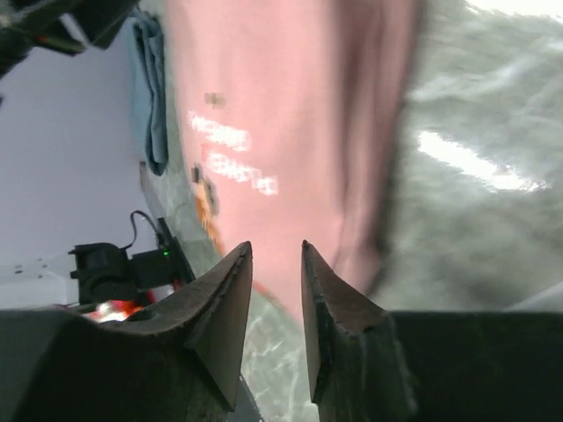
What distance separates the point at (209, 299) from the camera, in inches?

approx. 3.5 in

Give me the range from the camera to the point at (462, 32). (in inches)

approx. 4.5 in

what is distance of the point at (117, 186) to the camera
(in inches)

approx. 31.2 in

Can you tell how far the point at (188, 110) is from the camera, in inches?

approx. 11.6 in

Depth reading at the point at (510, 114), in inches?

approx. 4.2 in

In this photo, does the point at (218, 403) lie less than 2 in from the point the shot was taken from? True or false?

false

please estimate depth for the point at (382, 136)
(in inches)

approx. 5.7 in

